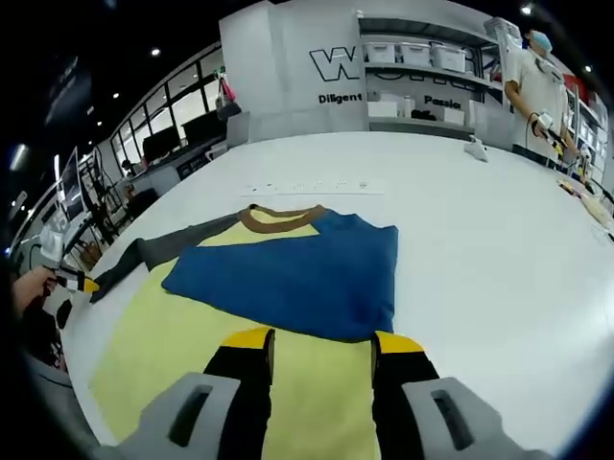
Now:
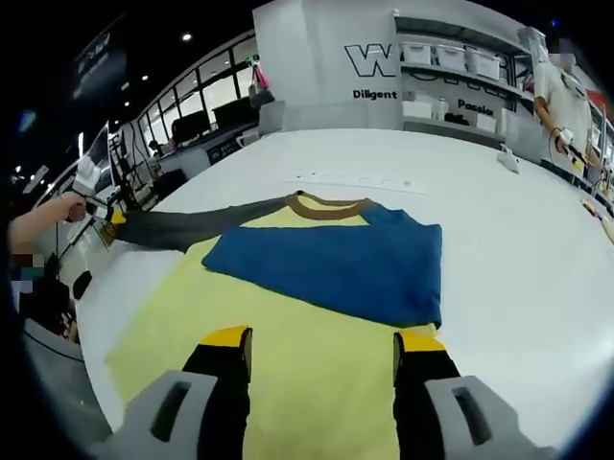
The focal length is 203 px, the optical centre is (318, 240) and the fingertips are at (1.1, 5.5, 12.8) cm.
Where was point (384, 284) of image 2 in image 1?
[333, 296]
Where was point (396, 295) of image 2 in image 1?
[345, 307]
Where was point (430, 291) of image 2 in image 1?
[381, 301]
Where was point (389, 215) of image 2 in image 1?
[342, 220]
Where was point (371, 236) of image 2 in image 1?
[321, 245]
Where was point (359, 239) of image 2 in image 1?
[309, 249]
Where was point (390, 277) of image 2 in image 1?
[340, 288]
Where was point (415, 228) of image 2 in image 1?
[369, 232]
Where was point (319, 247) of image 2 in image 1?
[269, 261]
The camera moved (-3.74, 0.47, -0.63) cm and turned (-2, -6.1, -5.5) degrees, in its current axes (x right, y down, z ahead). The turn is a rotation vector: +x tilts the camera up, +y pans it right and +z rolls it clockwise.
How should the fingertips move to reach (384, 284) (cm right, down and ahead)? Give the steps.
Match in image 1: (333, 296)
Lens distortion: too large to triangulate
Depth ≈ 18.9 cm
Right of the camera ≈ 6.5 cm
Down from the camera ≈ 4.4 cm
From the fingertips = (right, down, depth) − fingertips = (6.5, 4.4, 18.9) − (1.1, 5.5, 12.8) = (5.4, -1.1, 6.1) cm
Between the fingers? no
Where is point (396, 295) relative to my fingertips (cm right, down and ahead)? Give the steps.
Match in image 1: (345, 307)
Lens distortion: too large to triangulate
Depth ≈ 17.6 cm
Right of the camera ≈ 7.4 cm
Down from the camera ≈ 5.2 cm
From the fingertips = (right, down, depth) − fingertips = (7.4, 5.2, 17.6) − (1.1, 5.5, 12.8) = (6.3, -0.3, 4.8) cm
Between the fingers? no
